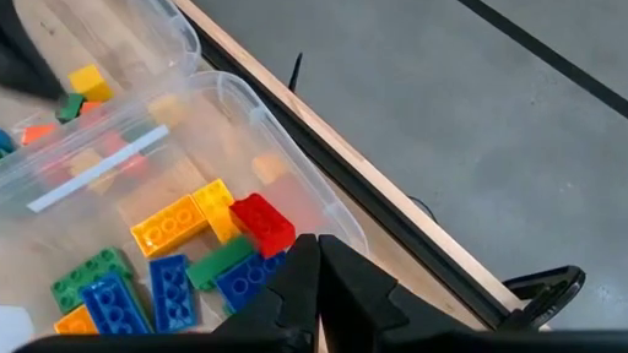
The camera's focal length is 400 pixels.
Q: Going from the top of the image toward the bottom, which do you get to later: the long blue block seen at column 173, row 297 or the small orange block seen at column 176, row 223?
A: the long blue block
Q: If the small orange block seen at column 176, row 223 swapped spots with whatever lies at the centre of the frame, would the small orange block seen at column 176, row 223 head right or left?
A: right
